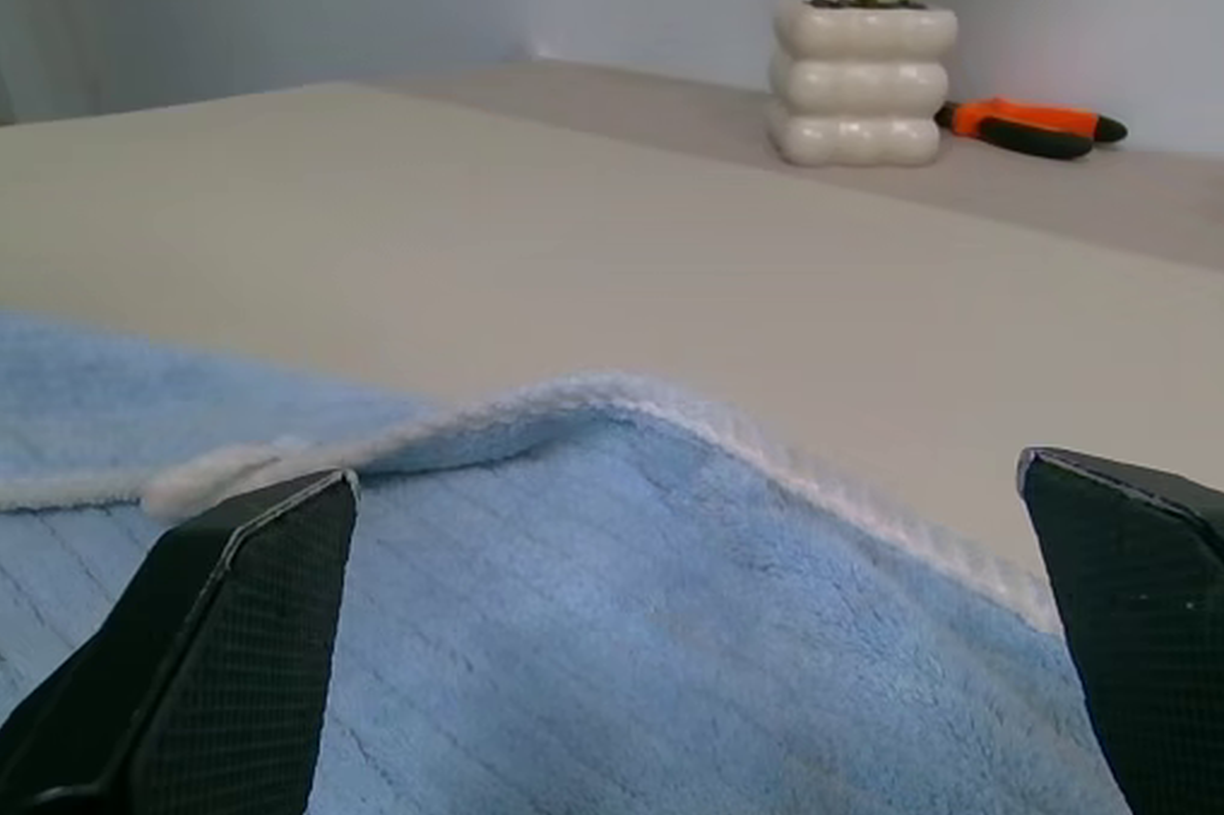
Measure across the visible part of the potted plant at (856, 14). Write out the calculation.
True span ≈ 9.3 cm
Edges: (777, 14), (951, 14)
Span in the image = 951 − 777 = 174 px
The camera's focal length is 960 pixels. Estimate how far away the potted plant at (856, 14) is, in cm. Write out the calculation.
Distance = focal length × true span ÷ span in the image = 960 × 9.3 ÷ 174 = 51.3 cm
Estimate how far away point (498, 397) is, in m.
0.228
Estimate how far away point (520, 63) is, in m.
0.831
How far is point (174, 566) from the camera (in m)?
0.072
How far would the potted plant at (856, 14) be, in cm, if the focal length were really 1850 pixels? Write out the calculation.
Distance = focal length × true span ÷ span in the image = 1850 × 9.3 ÷ 174 = 98.9 cm
